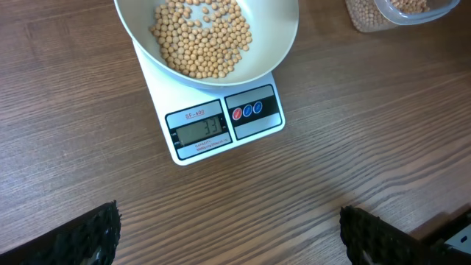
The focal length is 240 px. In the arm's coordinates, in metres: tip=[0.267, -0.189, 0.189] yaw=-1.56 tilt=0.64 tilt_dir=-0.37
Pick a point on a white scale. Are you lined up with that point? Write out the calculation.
White scale: pixel (213, 120)
Where the gripper would land if it went straight down: (190, 181)
Error right in the picture: about 0.023 m
Error up in the picture: about 0.074 m
Picture right, in the arm's axes = (cos(yaw), sin(yaw)) = (cos(-1.56), sin(-1.56)) = (0.011, -1.000)
Picture up, in the arm's axes = (-sin(yaw), cos(yaw)) = (1.000, 0.011)
Move = error right * picture right + error up * picture up = 0.023 * (0.011, -1.000) + 0.074 * (1.000, 0.011) = (0.074, -0.022) m
Goal = tip + move = (0.267, -0.189) + (0.074, -0.022) = (0.341, -0.211) m
Distance to move = sqrt(0.074^2 + (-0.022)^2) = 0.077 m
Lined up (within 0.02 m)? 0.077 >= 0.02, so no
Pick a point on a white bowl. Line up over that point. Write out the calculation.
White bowl: pixel (272, 15)
Where the gripper would land if it went straight down: (190, 181)
Error right in the picture: about 0.078 m
Error up in the picture: about 0.187 m
Picture right, in the arm's axes = (cos(yaw), sin(yaw)) = (cos(-1.56), sin(-1.56)) = (0.011, -1.000)
Picture up, in the arm's axes = (-sin(yaw), cos(yaw)) = (1.000, 0.011)
Move = error right * picture right + error up * picture up = 0.078 * (0.011, -1.000) + 0.187 * (1.000, 0.011) = (0.188, -0.076) m
Goal = tip + move = (0.267, -0.189) + (0.188, -0.076) = (0.455, -0.265) m
Distance to move = sqrt(0.188^2 + (-0.076)^2) = 0.203 m
Lined up already (within 0.02 m)? 0.203 >= 0.02, so no
